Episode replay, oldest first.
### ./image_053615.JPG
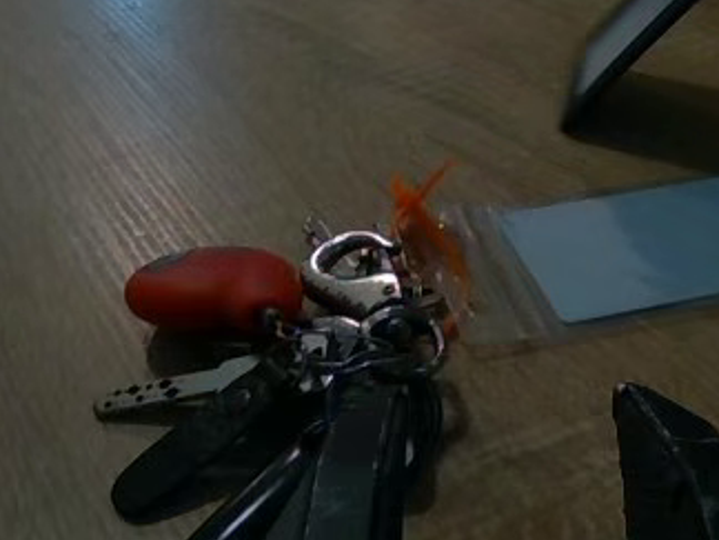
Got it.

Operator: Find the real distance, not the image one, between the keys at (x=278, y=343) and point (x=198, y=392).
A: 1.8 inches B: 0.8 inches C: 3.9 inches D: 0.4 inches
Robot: B: 0.8 inches
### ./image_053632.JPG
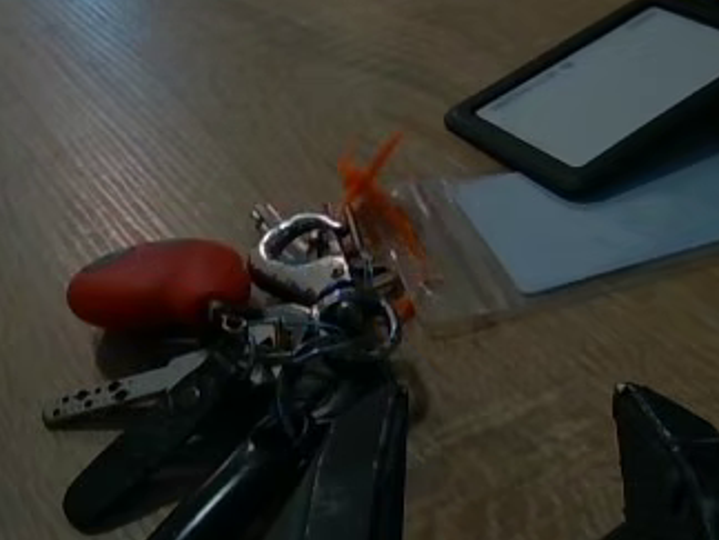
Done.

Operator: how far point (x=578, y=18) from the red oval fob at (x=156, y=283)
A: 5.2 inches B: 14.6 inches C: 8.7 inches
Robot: C: 8.7 inches
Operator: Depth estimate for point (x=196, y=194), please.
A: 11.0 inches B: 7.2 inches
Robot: A: 11.0 inches
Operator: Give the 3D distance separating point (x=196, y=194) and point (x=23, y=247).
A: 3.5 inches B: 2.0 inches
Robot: B: 2.0 inches
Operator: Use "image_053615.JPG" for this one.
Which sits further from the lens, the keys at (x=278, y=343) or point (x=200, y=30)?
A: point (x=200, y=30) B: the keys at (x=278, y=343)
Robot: A: point (x=200, y=30)
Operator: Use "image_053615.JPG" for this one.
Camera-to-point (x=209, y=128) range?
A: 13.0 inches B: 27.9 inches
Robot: A: 13.0 inches
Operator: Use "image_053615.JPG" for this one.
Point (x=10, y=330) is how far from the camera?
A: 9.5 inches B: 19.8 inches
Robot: A: 9.5 inches
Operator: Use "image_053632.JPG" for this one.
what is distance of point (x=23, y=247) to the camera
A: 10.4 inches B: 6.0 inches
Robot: A: 10.4 inches
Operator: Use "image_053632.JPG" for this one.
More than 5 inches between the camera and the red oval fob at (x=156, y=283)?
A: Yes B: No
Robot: A: Yes
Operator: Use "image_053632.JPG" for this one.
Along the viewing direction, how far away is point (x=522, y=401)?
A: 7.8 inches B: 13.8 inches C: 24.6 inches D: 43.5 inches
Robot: A: 7.8 inches
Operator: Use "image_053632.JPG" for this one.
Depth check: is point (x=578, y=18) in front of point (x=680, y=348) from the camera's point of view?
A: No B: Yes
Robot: A: No
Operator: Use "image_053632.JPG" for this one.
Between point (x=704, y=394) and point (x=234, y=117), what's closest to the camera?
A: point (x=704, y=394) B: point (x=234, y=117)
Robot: A: point (x=704, y=394)
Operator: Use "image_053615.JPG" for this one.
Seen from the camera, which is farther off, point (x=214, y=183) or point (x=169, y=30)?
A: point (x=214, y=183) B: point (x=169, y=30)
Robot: B: point (x=169, y=30)
